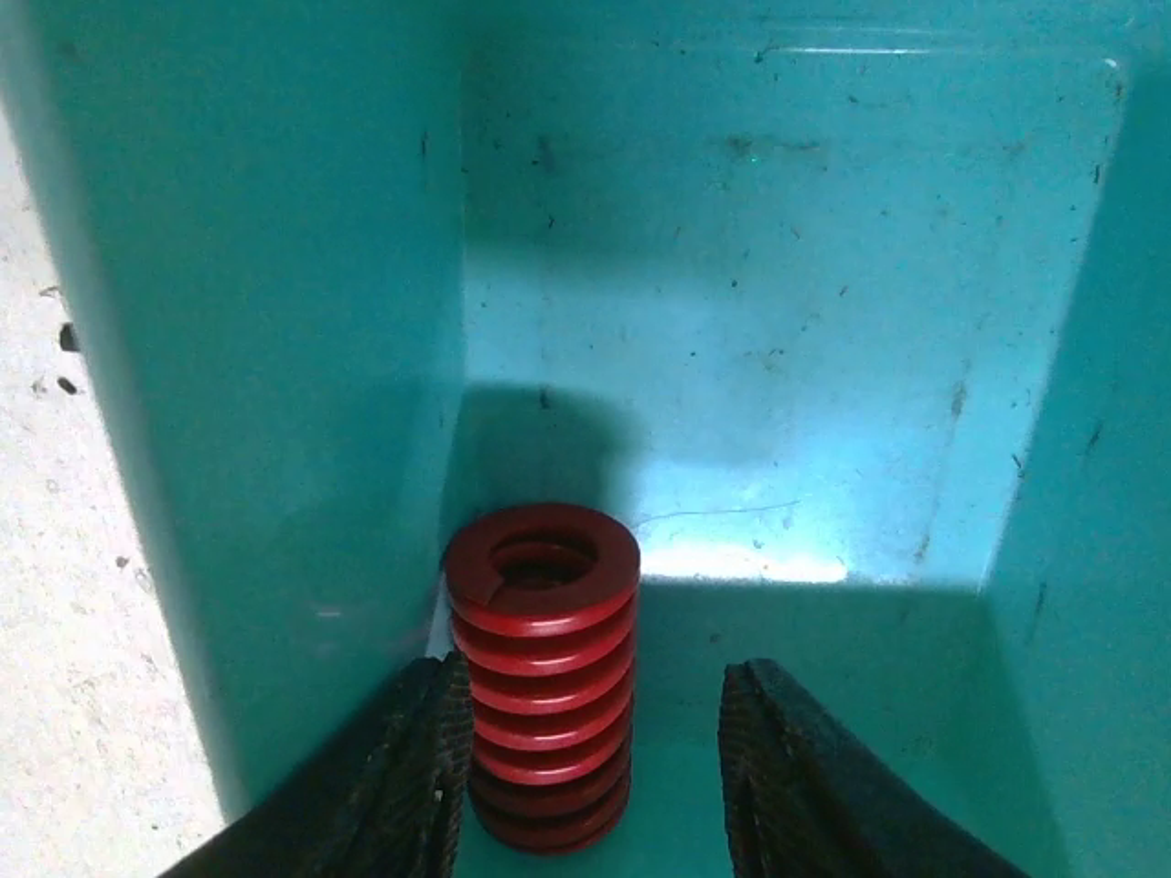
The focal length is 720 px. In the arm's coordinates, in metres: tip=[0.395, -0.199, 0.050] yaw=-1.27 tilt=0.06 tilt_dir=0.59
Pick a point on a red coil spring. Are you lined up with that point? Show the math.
Red coil spring: at (542, 677)
Where the gripper would land: (604, 649)
Gap right in the picture: about -0.009 m
Gap up in the picture: about -0.005 m
Picture right, in the arm's axes = (cos(yaw), sin(yaw)) = (cos(-1.27), sin(-1.27)) = (0.296, -0.955)
Picture up, in the arm's axes = (-sin(yaw), cos(yaw)) = (0.955, 0.296)
Move = gap right * picture right + gap up * picture up = -0.009 * (0.296, -0.955) + (-0.005) * (0.955, 0.296) = (-0.007, 0.007) m
New position = tip + move = (0.395, -0.199) + (-0.007, 0.007) = (0.388, -0.192) m
Length of the move = sqrt((-0.007)^2 + 0.007^2) = 0.010 m
Lined up (within 0.02 m)? 0.010 < 0.02, so yes
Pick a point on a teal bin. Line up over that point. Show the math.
Teal bin: at (791, 284)
Where the gripper would land: (604, 649)
Gap right in the picture: about 0.028 m
Gap up in the picture: about 0.049 m
Picture right, in the arm's axes = (cos(yaw), sin(yaw)) = (cos(-1.27), sin(-1.27)) = (0.296, -0.955)
Picture up, in the arm's axes = (-sin(yaw), cos(yaw)) = (0.955, 0.296)
Move = gap right * picture right + gap up * picture up = 0.028 * (0.296, -0.955) + 0.049 * (0.955, 0.296) = (0.055, -0.012) m
New position = tip + move = (0.395, -0.199) + (0.055, -0.012) = (0.450, -0.211) m
Length of the move = sqrt(0.055^2 + (-0.012)^2) = 0.056 m
Lined up before moving (within 0.02 m)? 0.056 >= 0.02, so no
